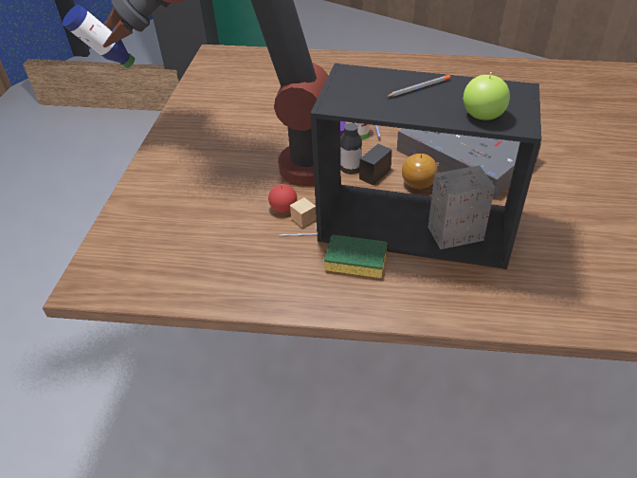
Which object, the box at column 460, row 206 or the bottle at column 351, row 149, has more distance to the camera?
the bottle
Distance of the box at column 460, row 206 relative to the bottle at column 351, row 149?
0.32 metres
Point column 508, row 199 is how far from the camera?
1.18 metres
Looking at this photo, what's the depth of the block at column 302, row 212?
1.20 metres
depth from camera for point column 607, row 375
2.00 metres
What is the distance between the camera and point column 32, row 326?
2.26 metres
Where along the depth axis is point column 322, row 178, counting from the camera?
1.11 metres
